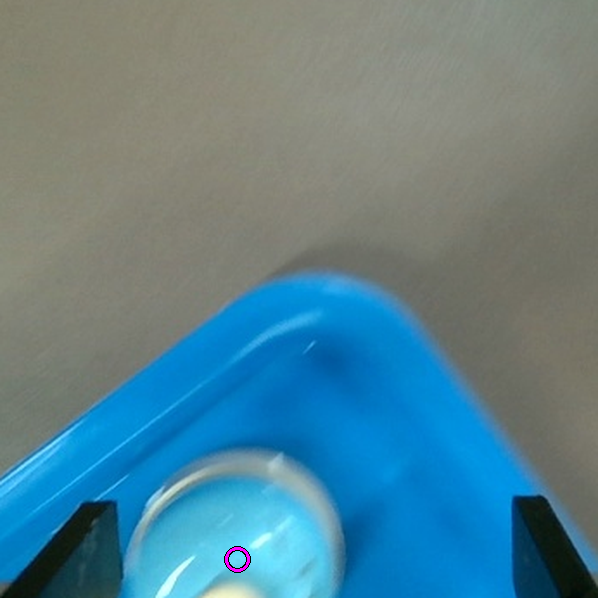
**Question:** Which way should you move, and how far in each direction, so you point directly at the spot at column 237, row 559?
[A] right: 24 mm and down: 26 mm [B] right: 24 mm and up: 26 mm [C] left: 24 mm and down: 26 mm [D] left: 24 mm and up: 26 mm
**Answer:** [C] left: 24 mm and down: 26 mm

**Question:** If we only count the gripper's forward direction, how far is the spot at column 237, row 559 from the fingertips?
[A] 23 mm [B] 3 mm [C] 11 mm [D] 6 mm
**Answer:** [A] 23 mm

